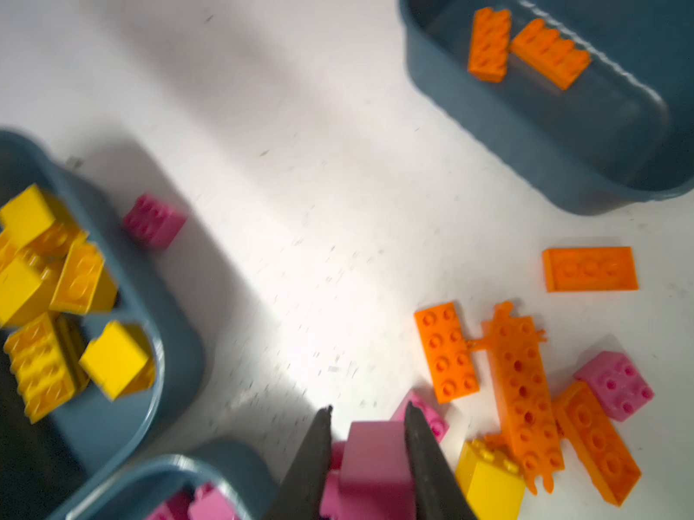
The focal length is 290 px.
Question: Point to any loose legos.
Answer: (x=521, y=386)

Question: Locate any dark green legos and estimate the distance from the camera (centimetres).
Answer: not visible

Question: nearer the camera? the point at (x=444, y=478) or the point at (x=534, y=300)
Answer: point at (x=444, y=478)

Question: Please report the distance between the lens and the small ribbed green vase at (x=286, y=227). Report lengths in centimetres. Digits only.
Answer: no small ribbed green vase in this image

